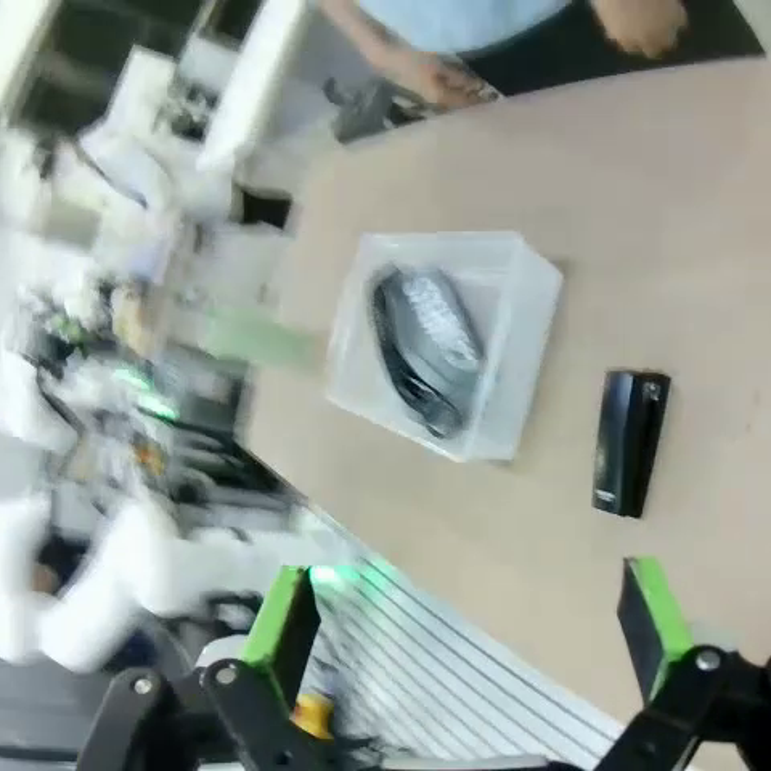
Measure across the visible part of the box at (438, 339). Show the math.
Actual span ≈ 21.6 cm
Edge pixels: (413, 439), (465, 233)
Span in the image = sqrt((465 - 413)^2 + (439 - 233)^2) = 212 px
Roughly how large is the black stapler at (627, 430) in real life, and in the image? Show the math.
Actual span ≈ 11.1 cm
Edge pixels: (611, 512), (640, 372)
Span in the image = sqrt((640 - 611)^2 + (512 - 372)^2) = 143 px
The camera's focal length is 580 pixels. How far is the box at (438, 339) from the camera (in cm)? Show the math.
Depth = focal length * actual span / span in the image = 580 * 21.6 / 212 = 59.1 cm
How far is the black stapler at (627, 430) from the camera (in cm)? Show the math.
Depth = focal length * actual span / span in the image = 580 * 11.1 / 143 = 45.0 cm
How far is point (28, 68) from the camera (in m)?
3.656
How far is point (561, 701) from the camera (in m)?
0.626
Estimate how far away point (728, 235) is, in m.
0.425
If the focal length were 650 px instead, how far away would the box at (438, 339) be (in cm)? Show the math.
Depth = focal length * actual span / span in the image = 650 * 21.6 / 212 = 66.2 cm
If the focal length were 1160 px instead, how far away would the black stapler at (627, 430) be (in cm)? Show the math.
Depth = focal length * actual span / span in the image = 1160 * 11.1 / 143 = 90.0 cm
